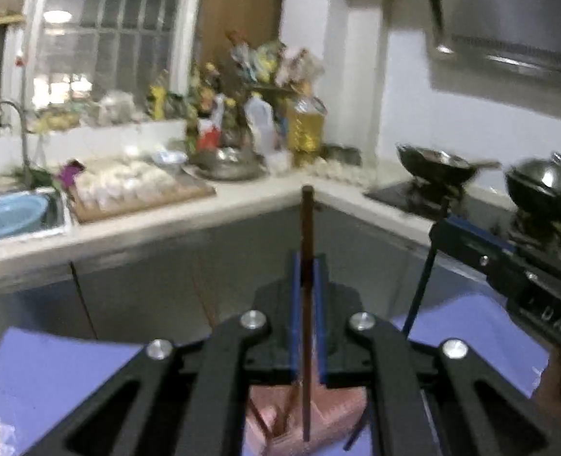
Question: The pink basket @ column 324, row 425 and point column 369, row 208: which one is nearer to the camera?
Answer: the pink basket @ column 324, row 425

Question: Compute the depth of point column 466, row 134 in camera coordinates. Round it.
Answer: 101 centimeters

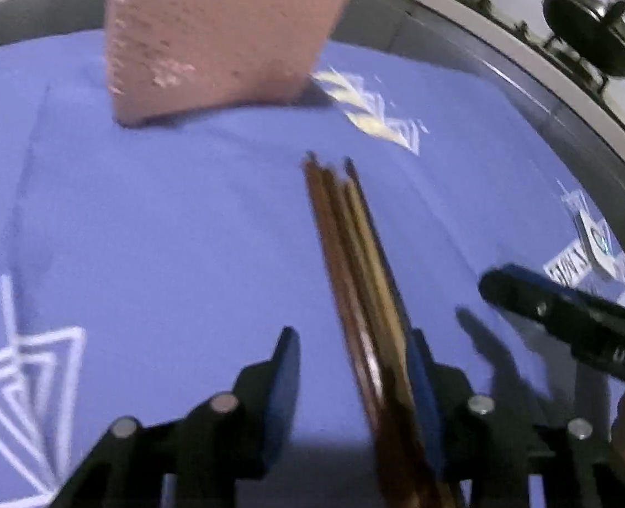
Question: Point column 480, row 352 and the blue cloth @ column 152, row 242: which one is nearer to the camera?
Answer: the blue cloth @ column 152, row 242

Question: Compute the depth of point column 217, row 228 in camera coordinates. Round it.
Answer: 17 centimeters

